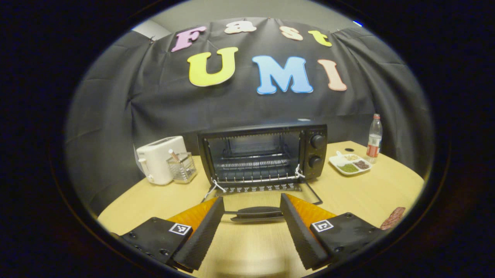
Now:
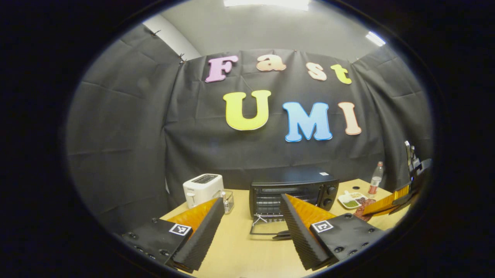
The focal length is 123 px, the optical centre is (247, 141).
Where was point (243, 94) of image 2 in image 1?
[208, 53]
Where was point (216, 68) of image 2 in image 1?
[183, 38]
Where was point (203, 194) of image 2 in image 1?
[154, 156]
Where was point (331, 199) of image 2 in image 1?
[319, 156]
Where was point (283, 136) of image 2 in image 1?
[254, 88]
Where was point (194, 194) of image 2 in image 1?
[146, 159]
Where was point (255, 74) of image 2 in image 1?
[222, 37]
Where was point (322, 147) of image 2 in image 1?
[302, 100]
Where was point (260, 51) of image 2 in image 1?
[231, 20]
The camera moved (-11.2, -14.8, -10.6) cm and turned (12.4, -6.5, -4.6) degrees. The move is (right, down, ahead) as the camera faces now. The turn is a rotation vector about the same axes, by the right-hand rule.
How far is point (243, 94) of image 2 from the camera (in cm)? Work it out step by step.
In image 1: (208, 53)
Lens distortion: too large to triangulate
Depth by eye ~ 87.7 cm
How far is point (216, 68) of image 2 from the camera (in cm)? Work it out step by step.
In image 1: (183, 38)
Lens distortion: too large to triangulate
Depth by eye ~ 97.1 cm
